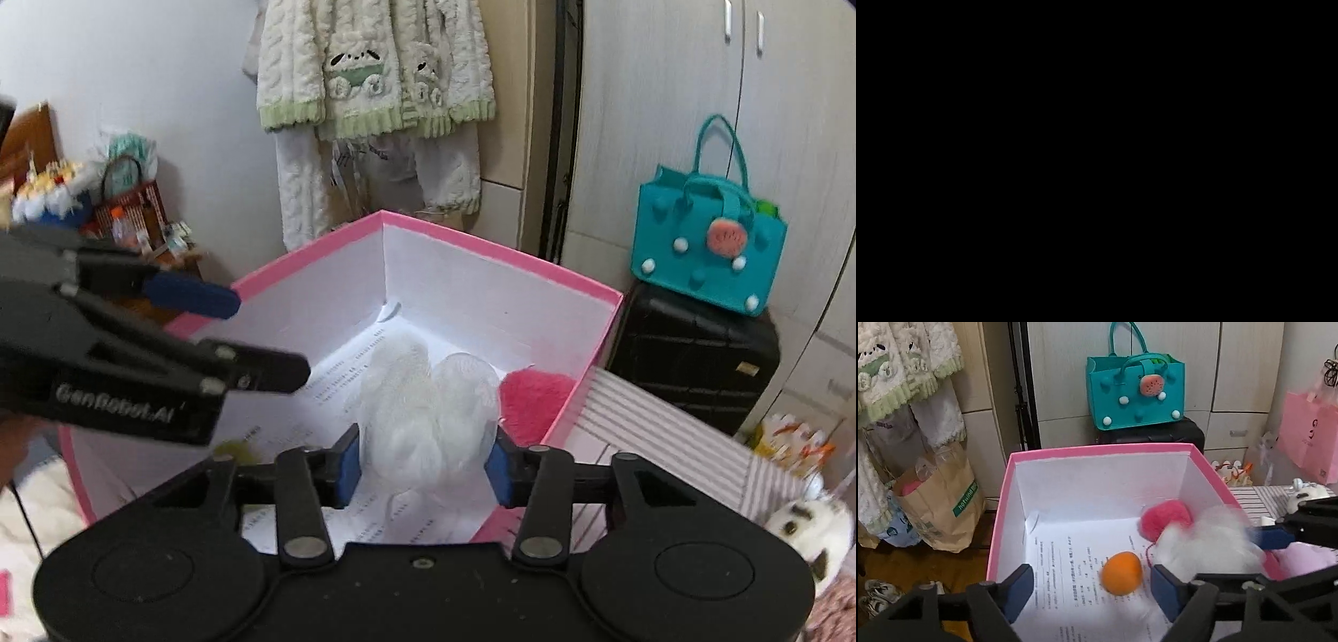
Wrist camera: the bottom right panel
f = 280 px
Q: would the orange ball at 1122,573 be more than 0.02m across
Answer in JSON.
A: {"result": true}
